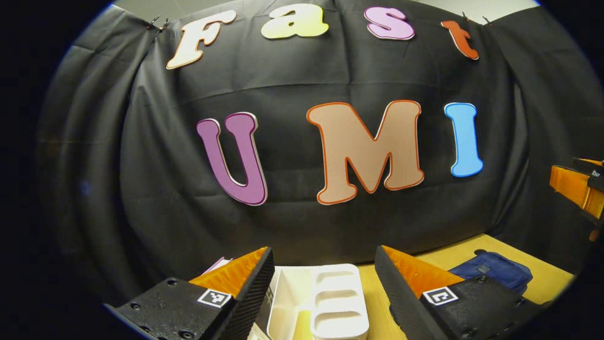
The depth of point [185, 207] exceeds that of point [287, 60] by 10 centimetres.
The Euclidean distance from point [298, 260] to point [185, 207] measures 47 centimetres.
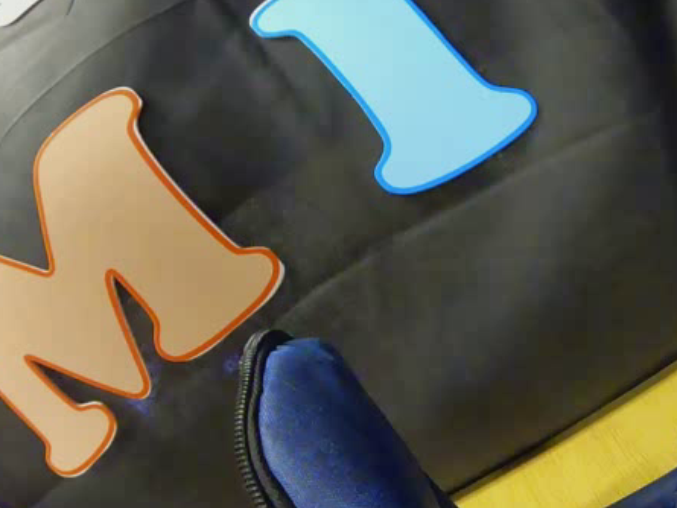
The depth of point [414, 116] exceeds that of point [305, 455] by 29 centimetres.
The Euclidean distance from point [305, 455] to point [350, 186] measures 32 centimetres.
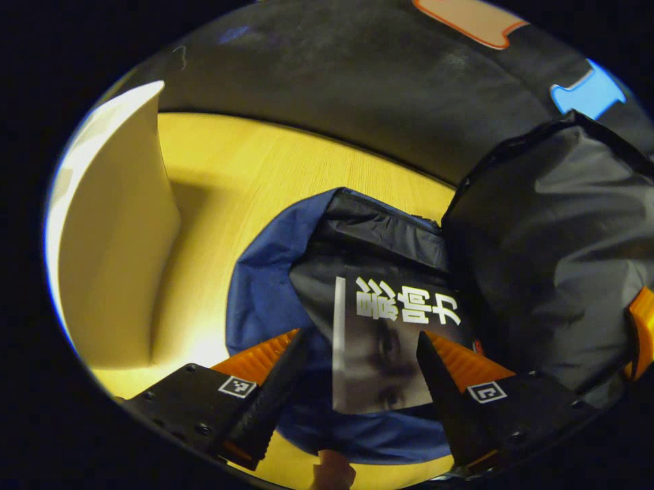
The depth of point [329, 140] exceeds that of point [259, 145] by 5 centimetres.
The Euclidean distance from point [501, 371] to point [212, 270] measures 25 centimetres.
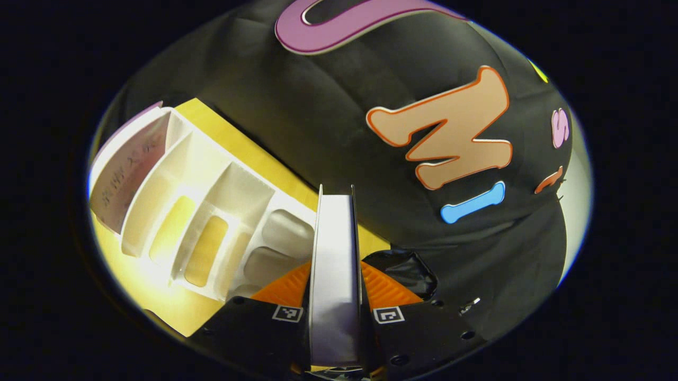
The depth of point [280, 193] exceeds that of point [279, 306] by 18 centimetres.
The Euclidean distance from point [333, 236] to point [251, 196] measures 18 centimetres.
